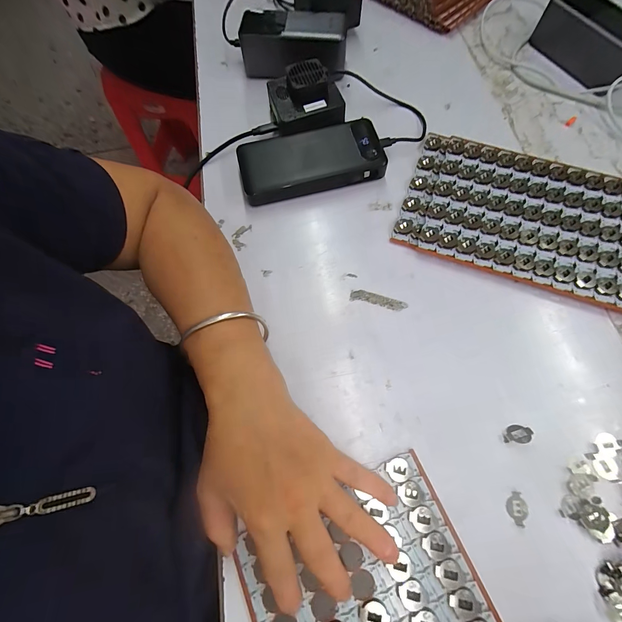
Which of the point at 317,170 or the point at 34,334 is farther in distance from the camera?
the point at 317,170

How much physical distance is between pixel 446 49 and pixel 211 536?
0.634 meters

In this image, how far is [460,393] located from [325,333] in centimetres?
12.9

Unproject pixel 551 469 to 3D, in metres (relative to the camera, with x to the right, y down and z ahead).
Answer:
(0.191, 0.125, 0.249)

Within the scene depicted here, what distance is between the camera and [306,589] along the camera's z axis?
0.741 ft

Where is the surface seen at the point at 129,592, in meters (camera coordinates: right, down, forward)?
(-0.105, 0.164, 0.183)

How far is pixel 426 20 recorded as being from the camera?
1.533 feet

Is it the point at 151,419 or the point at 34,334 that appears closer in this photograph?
the point at 34,334

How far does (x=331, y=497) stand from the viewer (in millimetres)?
216

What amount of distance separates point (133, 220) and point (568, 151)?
480 millimetres

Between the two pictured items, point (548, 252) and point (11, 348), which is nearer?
point (11, 348)

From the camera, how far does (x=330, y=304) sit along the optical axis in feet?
1.011

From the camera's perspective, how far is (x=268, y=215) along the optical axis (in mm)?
349

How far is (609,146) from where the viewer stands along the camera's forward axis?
37.3 cm

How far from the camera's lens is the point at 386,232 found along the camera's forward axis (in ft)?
1.097

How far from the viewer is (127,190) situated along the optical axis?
253 millimetres

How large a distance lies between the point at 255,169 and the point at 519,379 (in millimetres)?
329

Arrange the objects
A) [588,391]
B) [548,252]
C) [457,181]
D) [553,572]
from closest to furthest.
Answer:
[553,572]
[588,391]
[548,252]
[457,181]

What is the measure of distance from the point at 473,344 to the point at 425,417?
0.080 meters

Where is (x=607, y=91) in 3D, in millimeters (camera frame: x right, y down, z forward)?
(362, -269, 384)

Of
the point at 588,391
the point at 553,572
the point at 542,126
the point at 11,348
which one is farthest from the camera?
the point at 542,126

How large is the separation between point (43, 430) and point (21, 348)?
1.91 inches

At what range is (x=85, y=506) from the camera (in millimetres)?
185
